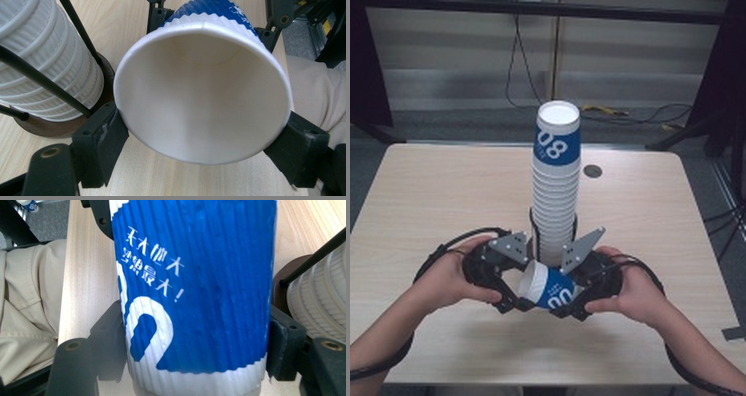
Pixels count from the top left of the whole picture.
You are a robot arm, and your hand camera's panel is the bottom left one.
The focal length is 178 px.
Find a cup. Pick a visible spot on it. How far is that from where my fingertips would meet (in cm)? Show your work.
Where the fingertips would meet: at (186, 308), depth ≈ 11.2 cm
Cup: at (195, 282), depth ≈ 5.5 cm
Ahead = object depth - fingertip depth = 5.5 - 11.2 = -5.7 cm
Right of the fingertips ≈ -0.2 cm
Down from the fingertips ≈ -1.1 cm
Straight-line distance = sqrt(ahead^2 + right^2 + down^2) = sqrt((-5.7)^2 + (-0.2)^2 + (-1.1)^2) = 5.8 cm
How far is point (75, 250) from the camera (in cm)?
20.5
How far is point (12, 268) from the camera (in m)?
0.269
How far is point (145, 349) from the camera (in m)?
0.065
